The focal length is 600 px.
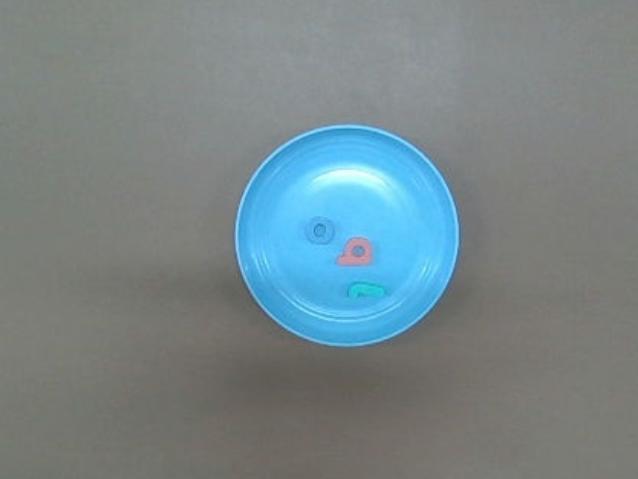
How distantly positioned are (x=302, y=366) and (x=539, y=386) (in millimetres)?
234

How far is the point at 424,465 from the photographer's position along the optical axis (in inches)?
22.84

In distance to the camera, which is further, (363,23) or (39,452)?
(39,452)

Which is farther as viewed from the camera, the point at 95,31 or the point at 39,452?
the point at 39,452

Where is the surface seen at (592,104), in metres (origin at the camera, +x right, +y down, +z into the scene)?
(0.246, -0.121, 0.528)

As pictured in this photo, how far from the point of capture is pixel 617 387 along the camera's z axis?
564 millimetres

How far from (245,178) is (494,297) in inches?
10.16

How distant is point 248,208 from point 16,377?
28.5cm

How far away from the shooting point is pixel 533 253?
548 millimetres

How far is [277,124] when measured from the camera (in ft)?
1.765

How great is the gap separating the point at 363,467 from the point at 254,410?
12.4 cm

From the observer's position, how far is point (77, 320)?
0.567 metres

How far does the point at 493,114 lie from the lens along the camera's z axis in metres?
0.532

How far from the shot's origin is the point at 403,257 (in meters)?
0.545

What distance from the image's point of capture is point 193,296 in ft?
1.841

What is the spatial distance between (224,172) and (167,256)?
3.72 inches

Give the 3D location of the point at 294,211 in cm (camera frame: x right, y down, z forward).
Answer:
(-2.2, -2.4, 54.2)

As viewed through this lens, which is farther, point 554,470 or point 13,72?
point 554,470

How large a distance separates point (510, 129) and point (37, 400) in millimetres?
517

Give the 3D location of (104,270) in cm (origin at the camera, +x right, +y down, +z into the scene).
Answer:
(-19.9, 2.9, 56.0)

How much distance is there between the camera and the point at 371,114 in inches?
21.06
